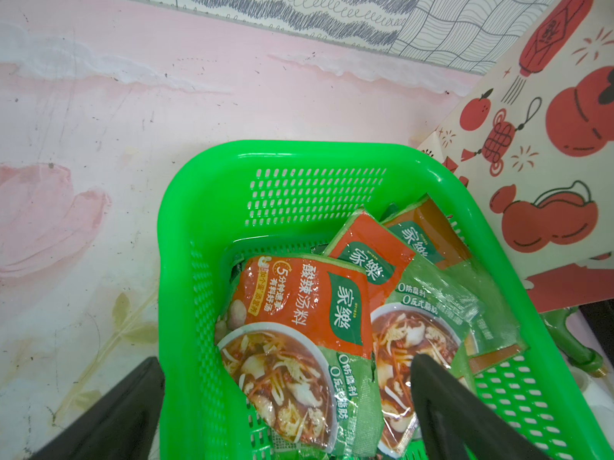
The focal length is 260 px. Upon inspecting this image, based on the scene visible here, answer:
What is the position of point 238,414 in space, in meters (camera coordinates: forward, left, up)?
(0.199, 0.054, -0.134)

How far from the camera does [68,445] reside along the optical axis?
56 mm

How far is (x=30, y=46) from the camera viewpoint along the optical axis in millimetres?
265

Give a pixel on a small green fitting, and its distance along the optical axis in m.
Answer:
(569,338), 0.329 m

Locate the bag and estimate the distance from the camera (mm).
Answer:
[561,120], 209 mm

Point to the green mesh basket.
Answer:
(186, 223)

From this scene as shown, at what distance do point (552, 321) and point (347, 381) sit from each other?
0.987 ft

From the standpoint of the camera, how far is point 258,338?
18.6 centimetres

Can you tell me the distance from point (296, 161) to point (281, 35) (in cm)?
34.1

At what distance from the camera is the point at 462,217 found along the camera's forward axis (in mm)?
247

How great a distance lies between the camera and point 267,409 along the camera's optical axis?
6.99 inches

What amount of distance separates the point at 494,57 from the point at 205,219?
0.763 m

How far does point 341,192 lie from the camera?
258 mm

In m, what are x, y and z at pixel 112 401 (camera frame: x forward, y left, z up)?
(0.069, 0.055, -0.045)

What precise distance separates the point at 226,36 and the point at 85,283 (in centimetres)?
37.4

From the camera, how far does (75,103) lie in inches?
10.13

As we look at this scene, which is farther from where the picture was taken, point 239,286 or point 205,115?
point 205,115

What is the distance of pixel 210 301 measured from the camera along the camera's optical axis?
7.86 inches

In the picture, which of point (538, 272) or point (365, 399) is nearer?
point (365, 399)

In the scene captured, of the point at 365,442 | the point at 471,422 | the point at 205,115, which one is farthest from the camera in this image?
the point at 205,115
